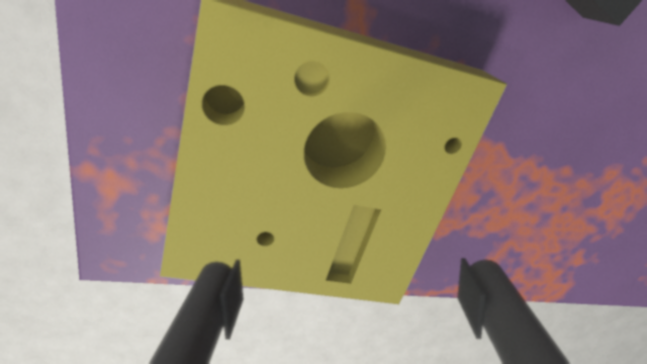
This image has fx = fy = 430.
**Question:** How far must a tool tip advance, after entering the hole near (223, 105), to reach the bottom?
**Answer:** 1.3cm

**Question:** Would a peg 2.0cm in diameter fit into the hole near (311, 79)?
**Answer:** no

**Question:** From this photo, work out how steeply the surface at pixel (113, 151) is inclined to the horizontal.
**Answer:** 0 degrees

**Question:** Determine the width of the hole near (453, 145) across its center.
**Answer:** 0.8cm

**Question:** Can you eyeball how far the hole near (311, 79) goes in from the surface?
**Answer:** 0.3cm

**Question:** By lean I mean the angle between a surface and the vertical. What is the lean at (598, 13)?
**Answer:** 1 degree

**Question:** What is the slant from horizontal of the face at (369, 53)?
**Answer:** 0 degrees

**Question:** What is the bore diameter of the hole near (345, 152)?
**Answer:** 3.6cm

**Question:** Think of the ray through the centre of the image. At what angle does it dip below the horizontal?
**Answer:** 60 degrees

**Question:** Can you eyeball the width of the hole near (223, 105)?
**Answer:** 1.7cm

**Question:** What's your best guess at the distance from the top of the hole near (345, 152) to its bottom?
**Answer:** 2.1cm

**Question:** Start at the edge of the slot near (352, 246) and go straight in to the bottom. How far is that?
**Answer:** 0.7cm

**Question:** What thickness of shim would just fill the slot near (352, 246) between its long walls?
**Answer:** 1.4cm

